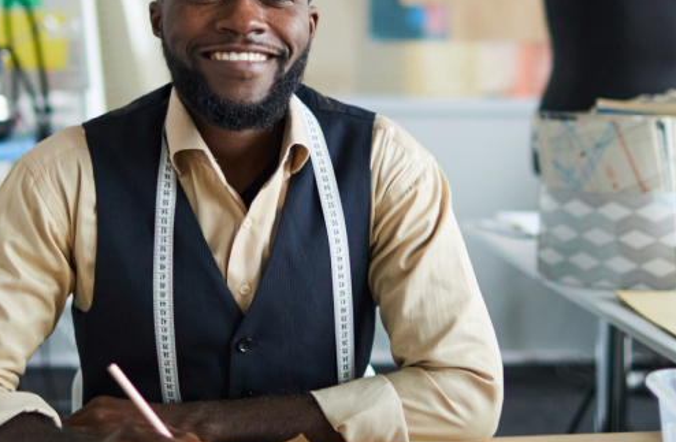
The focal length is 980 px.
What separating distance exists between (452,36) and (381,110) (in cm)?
45

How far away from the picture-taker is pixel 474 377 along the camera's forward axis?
1.28m

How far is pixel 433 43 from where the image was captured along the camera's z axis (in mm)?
4032

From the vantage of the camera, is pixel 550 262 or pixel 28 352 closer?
pixel 28 352

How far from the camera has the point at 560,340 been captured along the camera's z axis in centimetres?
409

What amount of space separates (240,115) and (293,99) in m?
0.10

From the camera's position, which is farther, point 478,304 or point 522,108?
point 522,108

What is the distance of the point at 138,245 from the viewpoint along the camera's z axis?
1.31 metres

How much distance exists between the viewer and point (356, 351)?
142 centimetres

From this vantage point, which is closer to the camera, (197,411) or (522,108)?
(197,411)

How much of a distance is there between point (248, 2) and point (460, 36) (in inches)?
110

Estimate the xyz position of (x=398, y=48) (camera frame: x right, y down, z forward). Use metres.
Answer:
(0.25, -0.71, 4.02)

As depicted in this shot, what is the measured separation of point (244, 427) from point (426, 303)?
32 centimetres

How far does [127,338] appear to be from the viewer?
1339 mm

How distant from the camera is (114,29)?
307 cm

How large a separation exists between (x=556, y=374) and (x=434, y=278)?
272 centimetres

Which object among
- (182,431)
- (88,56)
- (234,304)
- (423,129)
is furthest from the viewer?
(423,129)

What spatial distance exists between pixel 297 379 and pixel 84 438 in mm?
403

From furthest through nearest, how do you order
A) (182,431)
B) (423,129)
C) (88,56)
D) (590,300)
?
1. (423,129)
2. (88,56)
3. (590,300)
4. (182,431)

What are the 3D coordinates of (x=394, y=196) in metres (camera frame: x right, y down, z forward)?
(0.08, -0.04, 1.40)

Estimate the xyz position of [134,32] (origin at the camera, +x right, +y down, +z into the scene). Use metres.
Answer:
(-0.71, -0.66, 3.37)

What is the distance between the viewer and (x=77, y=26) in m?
3.82

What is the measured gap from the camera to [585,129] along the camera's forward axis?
6.14 ft
